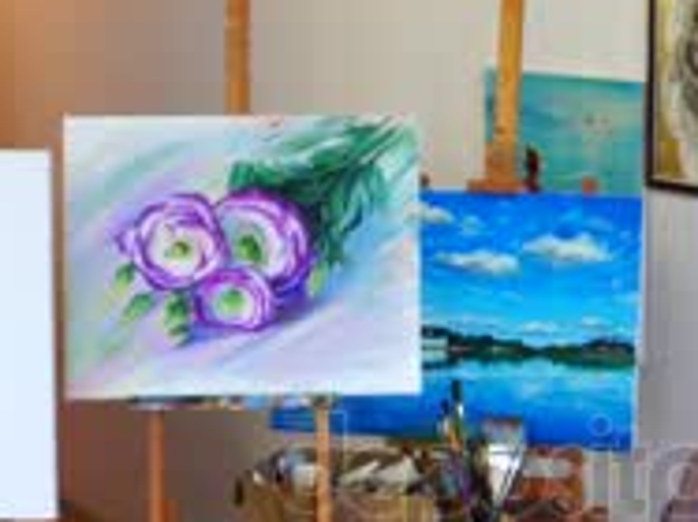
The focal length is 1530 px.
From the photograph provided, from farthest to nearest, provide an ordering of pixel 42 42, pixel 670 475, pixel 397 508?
pixel 42 42
pixel 670 475
pixel 397 508

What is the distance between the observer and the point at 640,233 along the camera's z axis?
223cm

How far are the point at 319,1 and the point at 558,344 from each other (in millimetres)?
1158

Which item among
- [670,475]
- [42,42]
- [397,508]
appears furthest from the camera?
[42,42]

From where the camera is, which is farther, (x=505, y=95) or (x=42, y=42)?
(x=42, y=42)

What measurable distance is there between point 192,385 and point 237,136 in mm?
340

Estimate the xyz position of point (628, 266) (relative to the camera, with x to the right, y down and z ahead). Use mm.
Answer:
(411, 9, 2232)

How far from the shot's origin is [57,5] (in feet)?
13.4

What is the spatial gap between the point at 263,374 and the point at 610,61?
0.82m

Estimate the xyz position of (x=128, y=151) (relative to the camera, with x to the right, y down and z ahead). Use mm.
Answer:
(-284, -146, 2112)

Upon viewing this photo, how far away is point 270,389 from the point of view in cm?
211

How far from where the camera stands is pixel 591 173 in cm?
255

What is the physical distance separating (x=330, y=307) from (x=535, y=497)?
1.46 ft

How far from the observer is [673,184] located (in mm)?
2415

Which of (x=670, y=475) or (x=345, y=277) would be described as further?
(x=670, y=475)

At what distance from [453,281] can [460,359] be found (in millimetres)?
121

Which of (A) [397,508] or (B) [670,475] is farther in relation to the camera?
(B) [670,475]

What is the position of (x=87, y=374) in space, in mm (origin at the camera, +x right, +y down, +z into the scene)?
(-335, 149, 2114)

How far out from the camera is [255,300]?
211cm

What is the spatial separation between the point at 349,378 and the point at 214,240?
0.26 m

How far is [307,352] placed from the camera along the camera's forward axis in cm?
211

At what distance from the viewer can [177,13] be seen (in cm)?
362

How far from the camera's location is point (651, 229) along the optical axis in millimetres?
2486
